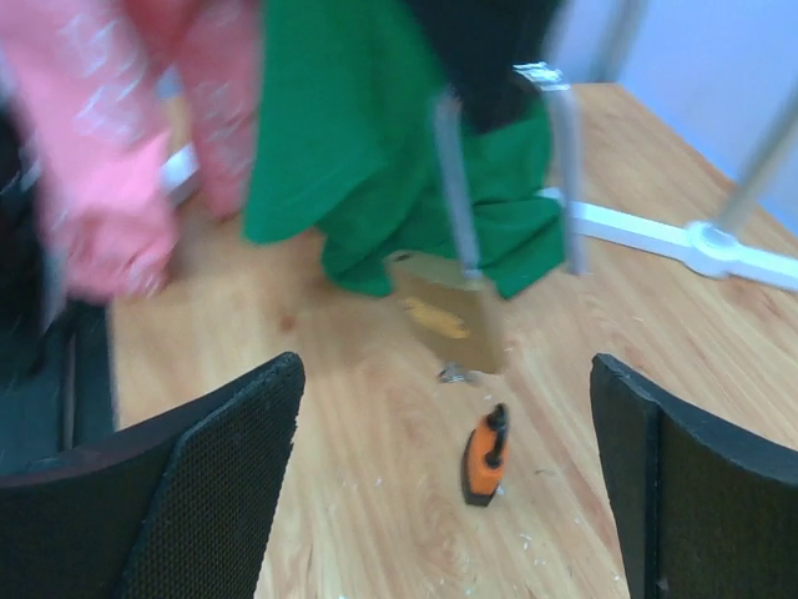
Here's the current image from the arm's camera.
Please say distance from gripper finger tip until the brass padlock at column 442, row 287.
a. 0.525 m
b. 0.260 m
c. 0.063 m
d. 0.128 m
c. 0.063 m

